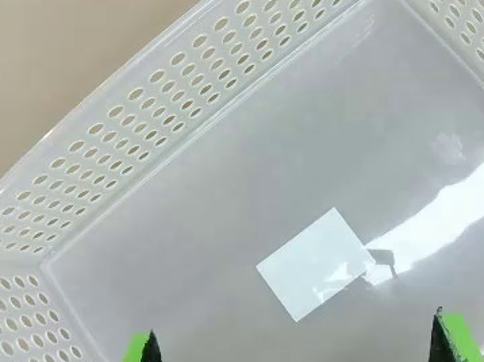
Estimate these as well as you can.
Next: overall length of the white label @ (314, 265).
about 5.0 centimeters

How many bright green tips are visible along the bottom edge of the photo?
There are two bright green tips visible.

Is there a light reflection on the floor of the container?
Yes, a bright light reflection is visible on the floor of the container.

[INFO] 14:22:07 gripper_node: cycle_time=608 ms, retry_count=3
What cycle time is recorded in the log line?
608 ms

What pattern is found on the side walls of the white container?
Rows of small oval holes

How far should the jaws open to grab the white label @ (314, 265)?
about 3.5 centimeters

